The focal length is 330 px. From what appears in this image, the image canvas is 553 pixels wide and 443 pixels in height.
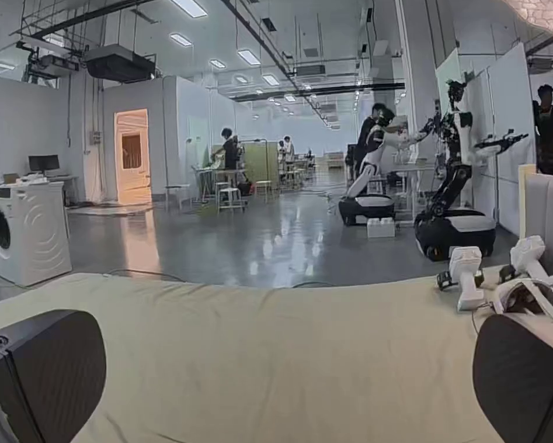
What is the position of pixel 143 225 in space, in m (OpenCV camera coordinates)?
(-2.136, 0.130, 5.115)

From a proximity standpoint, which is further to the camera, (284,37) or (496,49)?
(284,37)

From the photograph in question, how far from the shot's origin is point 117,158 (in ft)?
24.17

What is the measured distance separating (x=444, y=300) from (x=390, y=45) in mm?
7129

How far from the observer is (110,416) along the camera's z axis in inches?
21.80

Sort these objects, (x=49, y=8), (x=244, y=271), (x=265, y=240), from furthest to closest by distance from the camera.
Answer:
(x=49, y=8)
(x=265, y=240)
(x=244, y=271)

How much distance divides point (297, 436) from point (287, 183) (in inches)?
271.24

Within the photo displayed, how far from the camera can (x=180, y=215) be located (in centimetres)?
587.6

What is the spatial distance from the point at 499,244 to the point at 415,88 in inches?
154.09

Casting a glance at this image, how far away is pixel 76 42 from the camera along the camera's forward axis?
631.4 cm

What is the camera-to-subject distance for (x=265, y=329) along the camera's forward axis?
93.4 cm

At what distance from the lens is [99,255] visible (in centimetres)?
339.5

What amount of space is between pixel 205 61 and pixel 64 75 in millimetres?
3643

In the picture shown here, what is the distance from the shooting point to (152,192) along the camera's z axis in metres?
7.32

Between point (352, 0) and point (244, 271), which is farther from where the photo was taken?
point (352, 0)

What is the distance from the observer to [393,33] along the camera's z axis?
6.18 meters

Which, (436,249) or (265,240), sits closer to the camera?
(436,249)

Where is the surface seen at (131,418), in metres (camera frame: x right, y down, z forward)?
(-0.283, 0.401, 0.558)

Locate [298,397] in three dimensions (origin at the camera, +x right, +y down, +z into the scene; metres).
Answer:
(0.041, 0.366, 0.634)

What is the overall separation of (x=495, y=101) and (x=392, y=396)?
3.30m

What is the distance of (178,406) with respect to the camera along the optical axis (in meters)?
0.61

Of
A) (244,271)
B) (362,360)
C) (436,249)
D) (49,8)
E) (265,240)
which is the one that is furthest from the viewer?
(49,8)

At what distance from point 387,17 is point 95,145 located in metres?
7.55
